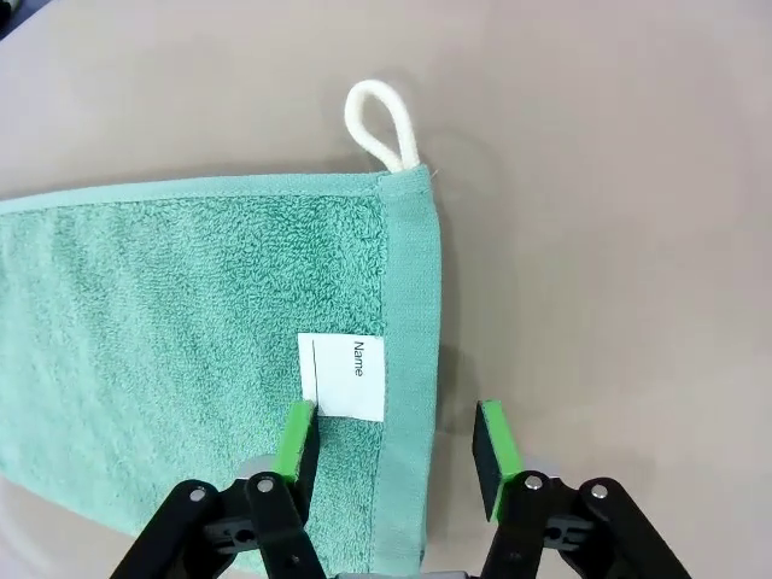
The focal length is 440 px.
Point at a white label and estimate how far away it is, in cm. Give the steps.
Position in the image: (341, 364)
Edges: (300, 377), (384, 377)
Size in the image = 384 - 300 = 84 px
Real size ~ 2.8 cm
Distance from the camera = focal length * real size / size in the image = 440 * 2.8 / 84 = 14.7 cm
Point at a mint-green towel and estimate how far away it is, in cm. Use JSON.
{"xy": [159, 300], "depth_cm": 15.3}
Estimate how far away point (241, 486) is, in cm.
9.7
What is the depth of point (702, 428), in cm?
14.7
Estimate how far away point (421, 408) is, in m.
0.135
